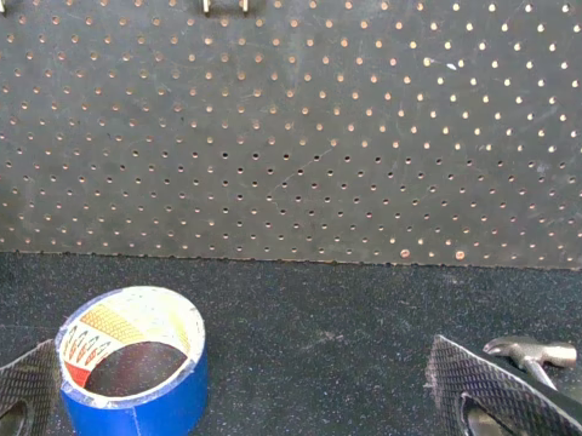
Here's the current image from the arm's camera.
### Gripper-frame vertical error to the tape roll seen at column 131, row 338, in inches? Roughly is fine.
The gripper should go 5 inches down.

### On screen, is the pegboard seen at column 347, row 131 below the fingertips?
No.

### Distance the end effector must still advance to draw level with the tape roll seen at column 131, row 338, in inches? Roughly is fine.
About 6 inches along the axis.

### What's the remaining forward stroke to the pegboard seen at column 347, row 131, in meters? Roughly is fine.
Approximately 0.25 meters.

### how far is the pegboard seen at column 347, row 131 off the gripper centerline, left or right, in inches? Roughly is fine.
Estimate: 3 inches to the right.

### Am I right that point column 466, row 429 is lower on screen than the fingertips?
Yes.

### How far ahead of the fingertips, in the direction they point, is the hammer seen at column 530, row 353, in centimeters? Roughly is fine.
Estimated 13 centimeters.

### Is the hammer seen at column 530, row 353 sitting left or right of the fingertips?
Looks like right.

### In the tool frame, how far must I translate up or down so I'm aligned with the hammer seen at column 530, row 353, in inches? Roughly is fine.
Move 5 inches down.

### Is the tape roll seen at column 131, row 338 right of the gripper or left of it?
For the tape roll seen at column 131, row 338, it's left.

